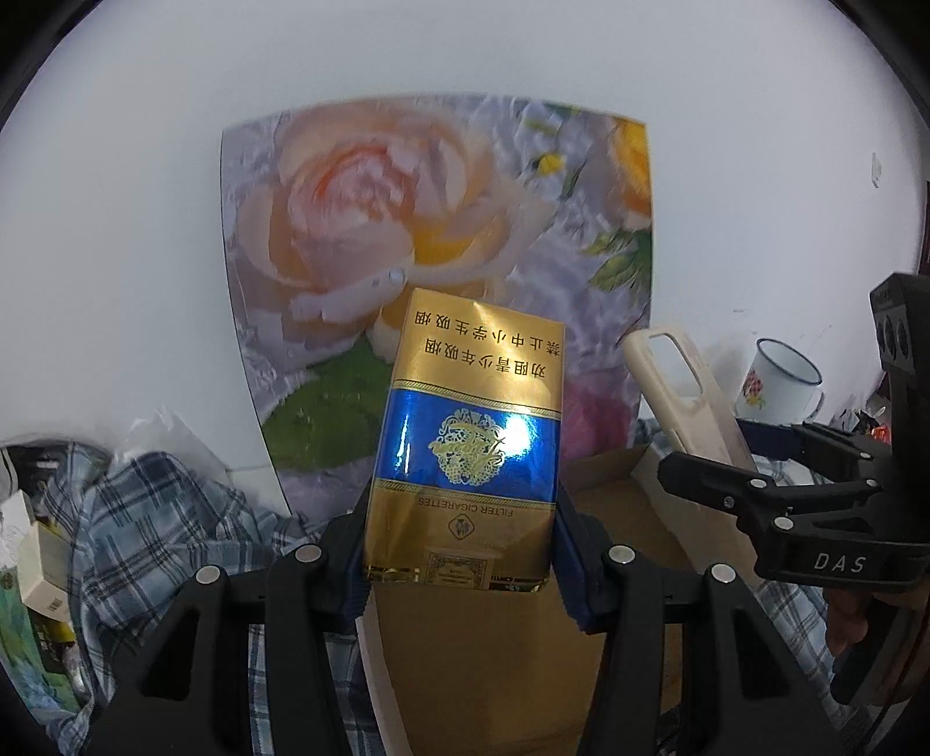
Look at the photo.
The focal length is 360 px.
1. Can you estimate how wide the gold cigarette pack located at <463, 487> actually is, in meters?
0.048 m
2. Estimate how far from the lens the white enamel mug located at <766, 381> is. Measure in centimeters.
30.5 cm
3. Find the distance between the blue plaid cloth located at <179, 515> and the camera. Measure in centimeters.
19.4 cm
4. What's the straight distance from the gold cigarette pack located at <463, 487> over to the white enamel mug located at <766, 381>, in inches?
16.3 in
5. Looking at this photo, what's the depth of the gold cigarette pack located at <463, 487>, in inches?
3.5 in
